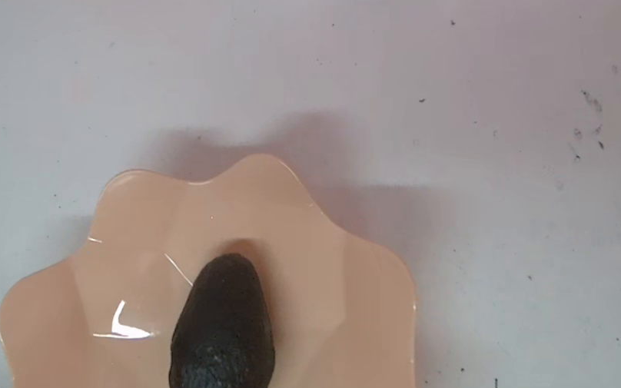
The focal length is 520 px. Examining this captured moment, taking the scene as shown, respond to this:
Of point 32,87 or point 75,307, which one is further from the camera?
point 32,87

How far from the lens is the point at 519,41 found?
0.39m

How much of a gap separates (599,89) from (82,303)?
36.7cm

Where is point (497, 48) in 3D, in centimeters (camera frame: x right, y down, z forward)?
(13.3, -10.0, 38.8)

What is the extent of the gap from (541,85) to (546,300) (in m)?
0.14

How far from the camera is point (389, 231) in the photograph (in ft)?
1.16

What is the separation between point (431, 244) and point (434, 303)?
35mm

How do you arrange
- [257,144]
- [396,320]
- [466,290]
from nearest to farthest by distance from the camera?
1. [396,320]
2. [466,290]
3. [257,144]

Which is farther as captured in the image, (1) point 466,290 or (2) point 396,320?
(1) point 466,290

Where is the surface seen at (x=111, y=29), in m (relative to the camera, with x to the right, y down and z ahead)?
(-0.181, -0.139, 0.442)

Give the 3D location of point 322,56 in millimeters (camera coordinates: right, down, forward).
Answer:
(7, -102, 405)

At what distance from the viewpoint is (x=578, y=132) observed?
1.180ft

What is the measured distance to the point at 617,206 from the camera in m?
0.34

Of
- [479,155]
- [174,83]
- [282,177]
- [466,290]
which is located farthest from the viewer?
[174,83]

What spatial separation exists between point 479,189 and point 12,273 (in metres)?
0.34

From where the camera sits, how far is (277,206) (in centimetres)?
31.7

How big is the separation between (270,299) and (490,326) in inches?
5.24

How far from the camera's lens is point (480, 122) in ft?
1.21

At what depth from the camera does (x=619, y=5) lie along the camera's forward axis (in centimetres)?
38.7

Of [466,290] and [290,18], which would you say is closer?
[466,290]

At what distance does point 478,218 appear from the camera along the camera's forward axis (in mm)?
348

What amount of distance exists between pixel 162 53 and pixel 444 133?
0.24m

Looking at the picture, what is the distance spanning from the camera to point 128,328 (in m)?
0.33
